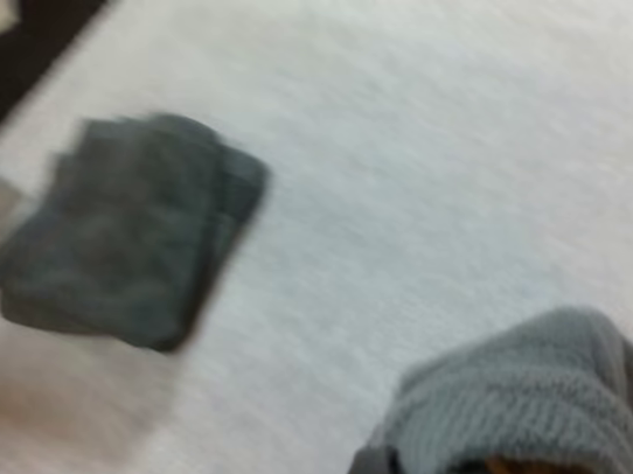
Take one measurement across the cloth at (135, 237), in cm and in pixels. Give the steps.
Physical span ~ 13.1 cm
Opposite edges: (49, 192), (211, 278)
Span in the image = sqrt((211 - 49)**2 + (278 - 192)**2) = 183 px
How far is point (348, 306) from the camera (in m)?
0.474
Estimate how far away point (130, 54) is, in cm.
60.0
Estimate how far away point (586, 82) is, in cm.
50.1
